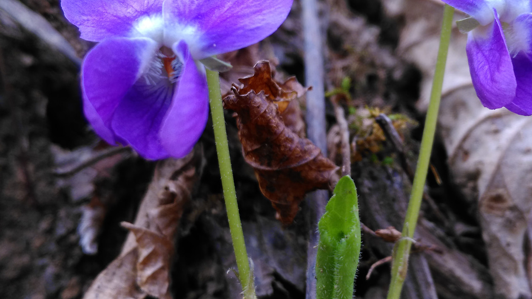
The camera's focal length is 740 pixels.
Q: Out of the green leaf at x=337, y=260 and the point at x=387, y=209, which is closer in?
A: It's the green leaf at x=337, y=260.
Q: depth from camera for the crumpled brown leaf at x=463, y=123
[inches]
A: 3.4 inches from the camera.
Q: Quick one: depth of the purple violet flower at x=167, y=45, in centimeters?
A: 6.0 centimeters.
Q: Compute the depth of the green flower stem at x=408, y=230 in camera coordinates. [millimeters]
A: I'd say 66 millimeters.
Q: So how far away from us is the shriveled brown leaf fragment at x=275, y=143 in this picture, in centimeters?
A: It's 7.0 centimeters away.
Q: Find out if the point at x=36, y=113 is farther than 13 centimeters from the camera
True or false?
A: false
